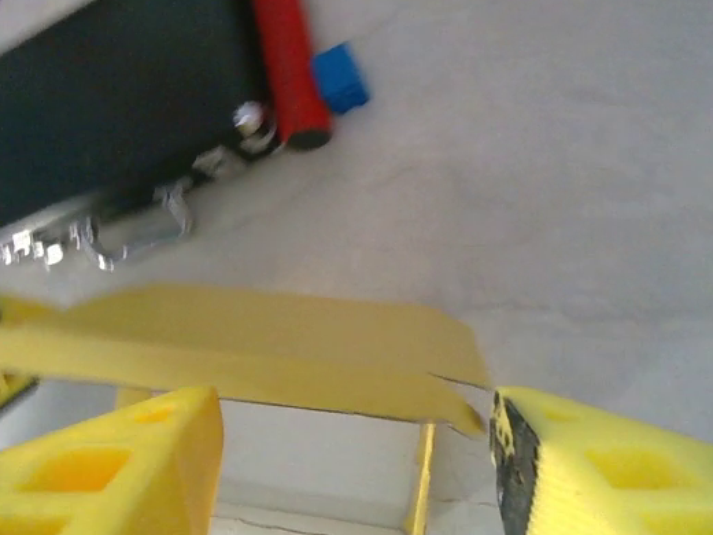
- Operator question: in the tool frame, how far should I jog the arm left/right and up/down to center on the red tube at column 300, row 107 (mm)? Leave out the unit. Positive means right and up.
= (-39, -39)
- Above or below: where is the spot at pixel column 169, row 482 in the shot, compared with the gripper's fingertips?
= below
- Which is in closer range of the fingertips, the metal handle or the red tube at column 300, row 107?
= red tube
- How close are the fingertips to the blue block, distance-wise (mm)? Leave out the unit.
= 353
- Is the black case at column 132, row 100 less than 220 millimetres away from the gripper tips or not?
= no
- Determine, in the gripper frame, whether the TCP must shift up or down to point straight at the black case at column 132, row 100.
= down
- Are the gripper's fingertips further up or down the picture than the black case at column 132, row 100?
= down
